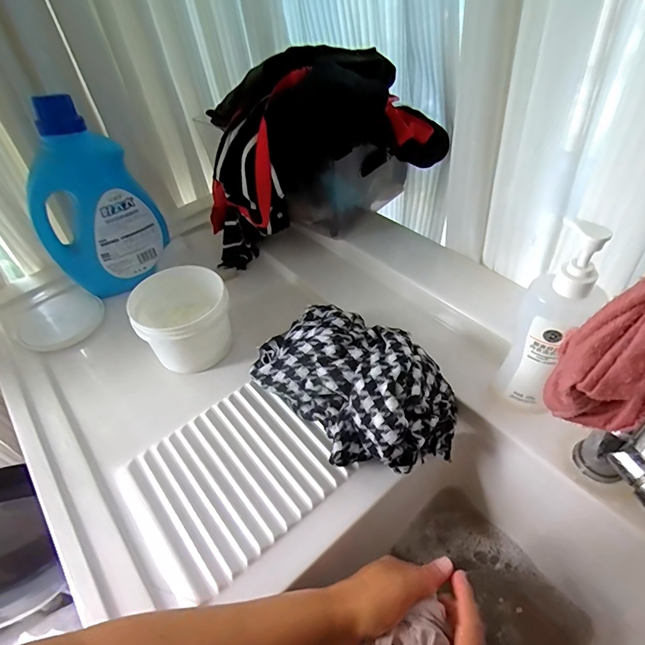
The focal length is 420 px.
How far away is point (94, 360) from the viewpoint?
662 millimetres

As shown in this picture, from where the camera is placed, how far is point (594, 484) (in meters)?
0.424

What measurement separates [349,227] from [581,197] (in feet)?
1.037

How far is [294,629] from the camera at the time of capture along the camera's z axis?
329 mm

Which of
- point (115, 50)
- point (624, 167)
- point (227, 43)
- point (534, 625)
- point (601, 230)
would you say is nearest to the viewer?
point (601, 230)

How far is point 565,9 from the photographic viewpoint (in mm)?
355

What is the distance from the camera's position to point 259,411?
555mm

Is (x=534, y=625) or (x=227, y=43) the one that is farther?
(x=227, y=43)

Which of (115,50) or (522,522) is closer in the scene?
(522,522)

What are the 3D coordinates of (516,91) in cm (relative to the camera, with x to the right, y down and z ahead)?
(19.9, -23.7, 43.0)

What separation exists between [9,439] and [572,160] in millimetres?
988

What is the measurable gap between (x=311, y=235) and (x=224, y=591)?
1.649 feet

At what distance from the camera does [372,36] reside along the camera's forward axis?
648 millimetres

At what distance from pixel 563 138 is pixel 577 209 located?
0.080 meters

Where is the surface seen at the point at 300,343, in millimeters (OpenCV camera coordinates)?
(-26, 25, 495)

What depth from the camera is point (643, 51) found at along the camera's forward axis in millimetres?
336

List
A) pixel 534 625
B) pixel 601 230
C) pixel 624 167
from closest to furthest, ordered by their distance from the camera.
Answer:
pixel 601 230 < pixel 624 167 < pixel 534 625

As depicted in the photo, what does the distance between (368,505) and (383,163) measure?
1.679ft

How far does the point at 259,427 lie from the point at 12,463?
1.942 ft

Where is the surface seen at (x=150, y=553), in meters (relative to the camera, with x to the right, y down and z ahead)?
(-0.206, 0.277, 0.503)

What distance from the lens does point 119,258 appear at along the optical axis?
66.3 cm

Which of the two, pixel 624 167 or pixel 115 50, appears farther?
pixel 115 50

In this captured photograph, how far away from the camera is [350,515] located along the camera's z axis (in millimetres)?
435
